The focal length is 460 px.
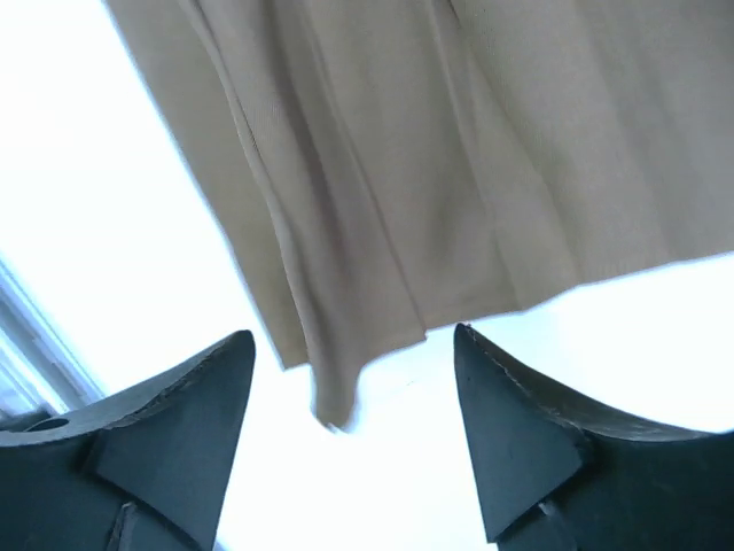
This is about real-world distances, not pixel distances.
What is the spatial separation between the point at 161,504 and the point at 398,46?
0.165 m

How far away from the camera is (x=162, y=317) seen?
253mm

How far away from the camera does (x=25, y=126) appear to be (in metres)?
0.211

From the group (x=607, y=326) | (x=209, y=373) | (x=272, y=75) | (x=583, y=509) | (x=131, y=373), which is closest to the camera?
(x=583, y=509)

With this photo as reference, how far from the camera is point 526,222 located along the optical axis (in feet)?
0.651

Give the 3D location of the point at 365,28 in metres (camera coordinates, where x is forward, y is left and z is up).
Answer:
(0.170, 0.002, 0.095)

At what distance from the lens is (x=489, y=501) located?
0.109 meters

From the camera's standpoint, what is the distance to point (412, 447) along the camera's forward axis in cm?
27.5

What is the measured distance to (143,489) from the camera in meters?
0.077

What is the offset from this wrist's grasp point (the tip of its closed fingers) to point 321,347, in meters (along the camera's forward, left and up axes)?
(0.080, 0.019, -0.015)

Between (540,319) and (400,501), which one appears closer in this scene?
(540,319)

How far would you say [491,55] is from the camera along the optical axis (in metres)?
0.168

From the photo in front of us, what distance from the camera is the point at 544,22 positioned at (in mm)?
160

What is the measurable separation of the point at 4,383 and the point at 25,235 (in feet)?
0.398

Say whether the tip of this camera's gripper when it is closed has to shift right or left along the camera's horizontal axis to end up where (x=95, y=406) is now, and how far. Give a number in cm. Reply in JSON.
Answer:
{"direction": "left", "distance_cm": 4.8}

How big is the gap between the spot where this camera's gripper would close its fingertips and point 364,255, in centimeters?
7.2

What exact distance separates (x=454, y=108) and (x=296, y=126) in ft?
0.213

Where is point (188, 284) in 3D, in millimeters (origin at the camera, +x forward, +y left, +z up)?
(240, 96, -3)

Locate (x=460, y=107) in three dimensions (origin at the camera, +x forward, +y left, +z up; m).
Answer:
(0.179, -0.036, 0.068)

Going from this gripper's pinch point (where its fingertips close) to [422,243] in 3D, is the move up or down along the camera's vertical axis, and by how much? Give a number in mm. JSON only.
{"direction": "up", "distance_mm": 35}

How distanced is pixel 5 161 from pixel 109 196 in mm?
54

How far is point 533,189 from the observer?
0.628ft

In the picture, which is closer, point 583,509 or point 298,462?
point 583,509

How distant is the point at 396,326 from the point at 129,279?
14.6 centimetres

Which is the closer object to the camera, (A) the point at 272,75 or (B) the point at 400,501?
(A) the point at 272,75

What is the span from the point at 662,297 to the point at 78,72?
0.281 meters

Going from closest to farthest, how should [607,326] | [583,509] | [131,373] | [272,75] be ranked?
[583,509]
[272,75]
[607,326]
[131,373]
